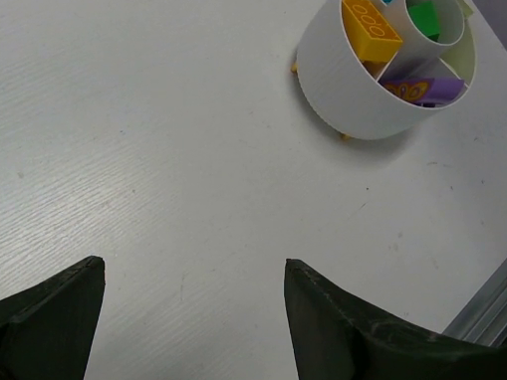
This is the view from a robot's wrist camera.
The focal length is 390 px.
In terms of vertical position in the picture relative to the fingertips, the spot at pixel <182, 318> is further down.
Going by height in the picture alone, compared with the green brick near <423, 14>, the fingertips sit lower.
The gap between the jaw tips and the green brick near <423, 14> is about 31.9 centimetres.
